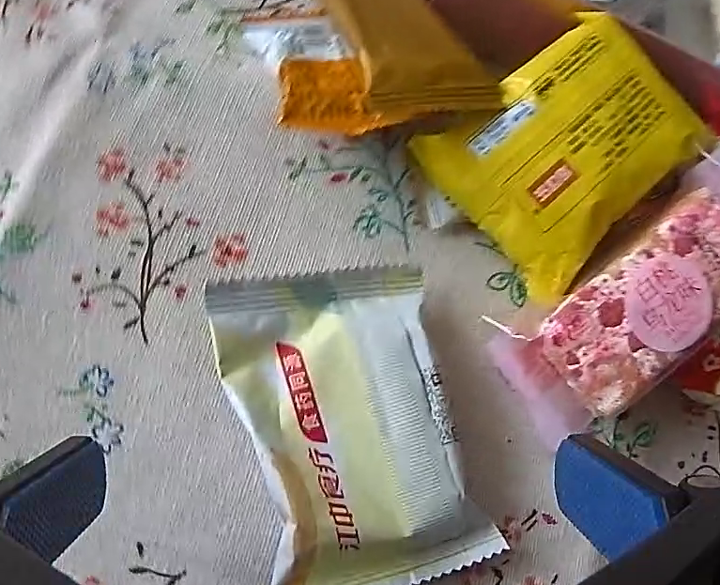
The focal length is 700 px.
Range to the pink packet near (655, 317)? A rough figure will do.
18 cm
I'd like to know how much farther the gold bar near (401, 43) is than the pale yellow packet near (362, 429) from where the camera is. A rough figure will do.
3 cm
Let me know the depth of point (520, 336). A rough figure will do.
21 cm
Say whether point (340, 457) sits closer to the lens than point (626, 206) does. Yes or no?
Yes
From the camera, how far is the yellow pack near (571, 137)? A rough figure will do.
19 cm
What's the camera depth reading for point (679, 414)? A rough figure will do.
22 cm
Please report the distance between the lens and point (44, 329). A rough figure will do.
18 cm
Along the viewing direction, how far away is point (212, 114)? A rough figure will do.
21 cm
